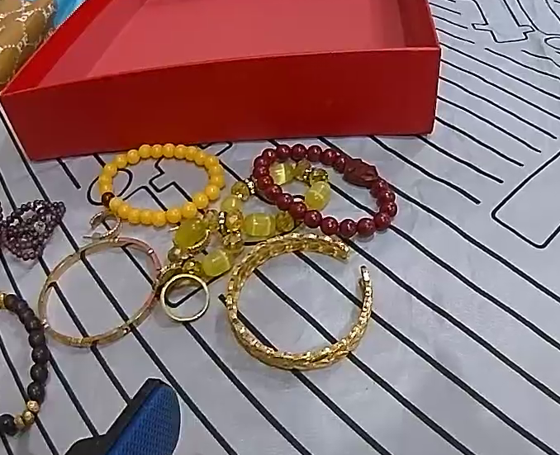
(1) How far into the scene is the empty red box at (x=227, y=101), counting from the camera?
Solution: 0.256 m
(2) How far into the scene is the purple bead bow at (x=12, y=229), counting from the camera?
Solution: 0.249 m
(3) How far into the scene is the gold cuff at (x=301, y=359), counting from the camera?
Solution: 0.179 m
